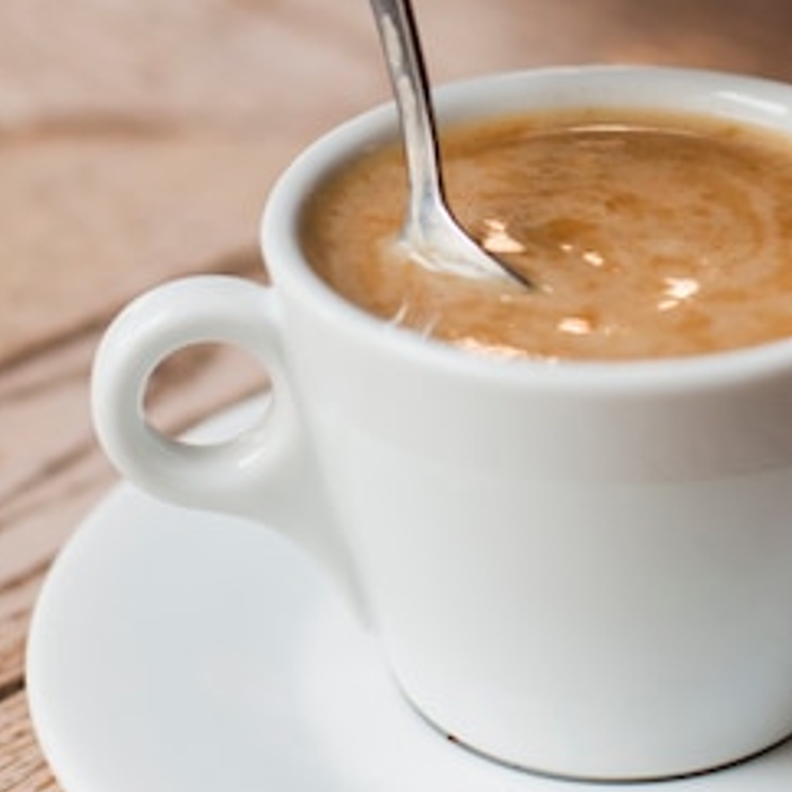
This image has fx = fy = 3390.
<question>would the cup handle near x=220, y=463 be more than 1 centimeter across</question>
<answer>yes</answer>
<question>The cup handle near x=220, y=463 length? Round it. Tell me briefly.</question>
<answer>Looks like 4 centimeters.</answer>
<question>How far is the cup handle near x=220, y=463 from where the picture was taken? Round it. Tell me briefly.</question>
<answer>Looks like 45 centimeters.</answer>
